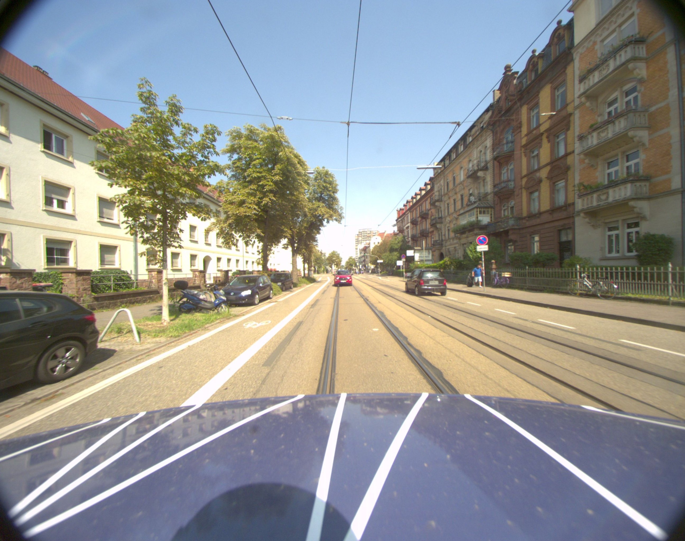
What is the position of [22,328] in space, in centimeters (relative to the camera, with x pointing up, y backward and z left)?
(-81, -350, 467)

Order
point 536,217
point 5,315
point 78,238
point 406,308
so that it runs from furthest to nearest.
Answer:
point 536,217 > point 78,238 > point 406,308 > point 5,315

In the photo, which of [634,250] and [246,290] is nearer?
[246,290]

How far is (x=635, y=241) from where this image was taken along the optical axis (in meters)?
12.7

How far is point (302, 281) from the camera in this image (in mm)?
28260

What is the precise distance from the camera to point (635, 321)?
6.72m

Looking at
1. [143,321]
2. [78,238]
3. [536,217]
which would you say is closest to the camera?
[143,321]

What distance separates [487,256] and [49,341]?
2165 centimetres

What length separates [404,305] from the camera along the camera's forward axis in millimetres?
10207

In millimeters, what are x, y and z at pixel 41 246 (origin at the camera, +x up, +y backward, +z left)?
(1374, -12209, 15338)

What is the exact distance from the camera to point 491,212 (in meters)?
26.1

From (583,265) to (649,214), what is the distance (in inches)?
249

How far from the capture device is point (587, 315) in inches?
315

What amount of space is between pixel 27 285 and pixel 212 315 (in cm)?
495

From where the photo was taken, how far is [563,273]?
45.3 feet

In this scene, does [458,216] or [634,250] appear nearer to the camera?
[634,250]

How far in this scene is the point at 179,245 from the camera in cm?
739

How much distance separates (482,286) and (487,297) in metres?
4.23

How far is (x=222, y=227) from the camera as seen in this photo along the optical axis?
14587 mm

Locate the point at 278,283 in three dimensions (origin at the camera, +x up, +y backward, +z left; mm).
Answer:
(-821, -19411, 5254)

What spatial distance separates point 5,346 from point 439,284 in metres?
13.0

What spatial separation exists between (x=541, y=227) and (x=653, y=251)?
8.70 m

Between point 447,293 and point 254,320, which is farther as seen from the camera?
point 447,293
